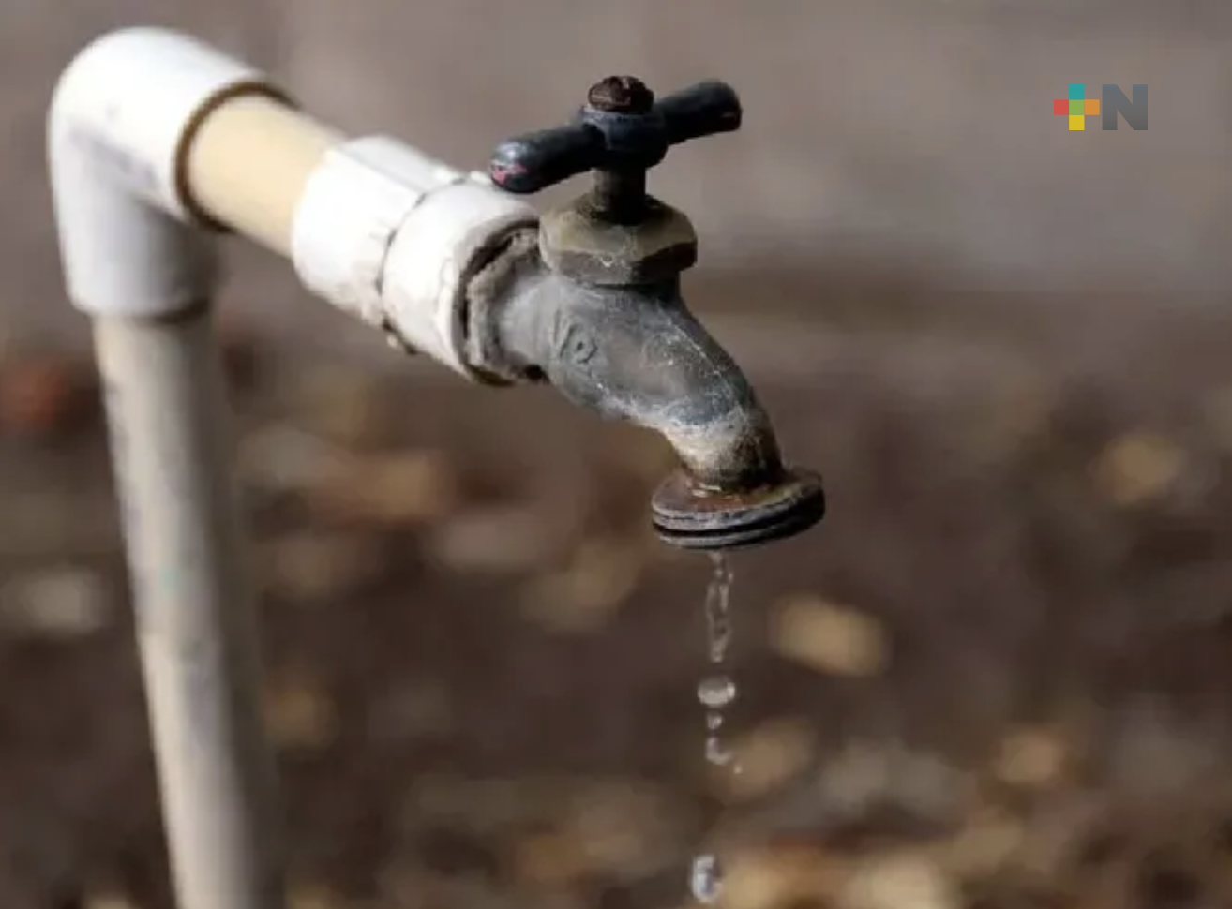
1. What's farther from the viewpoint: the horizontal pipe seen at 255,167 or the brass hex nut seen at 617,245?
The horizontal pipe, it's more distant.
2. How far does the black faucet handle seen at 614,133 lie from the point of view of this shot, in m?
The camera is 0.416 m from the black faucet handle seen at 614,133.
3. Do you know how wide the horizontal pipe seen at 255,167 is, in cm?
2.2 cm wide.
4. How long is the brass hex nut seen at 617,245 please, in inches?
About 0.9 in.
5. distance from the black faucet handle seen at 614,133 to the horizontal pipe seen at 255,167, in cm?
I get 9.9 cm.
